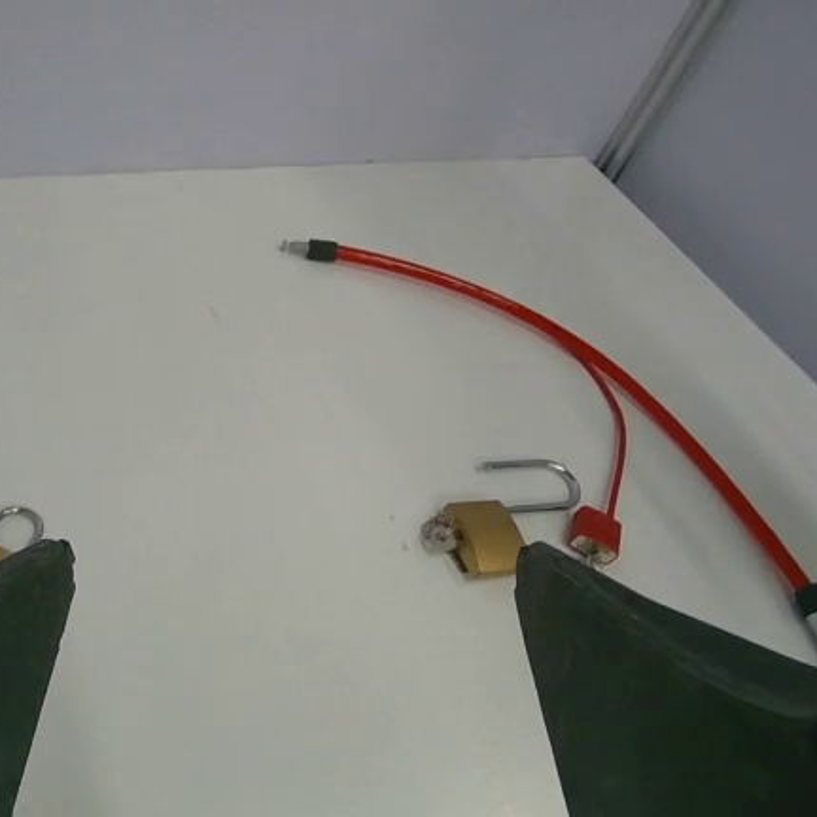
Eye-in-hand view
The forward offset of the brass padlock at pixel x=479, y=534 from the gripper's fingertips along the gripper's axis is 20.0 cm.
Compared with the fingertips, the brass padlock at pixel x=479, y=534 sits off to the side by 11.9 cm to the right.
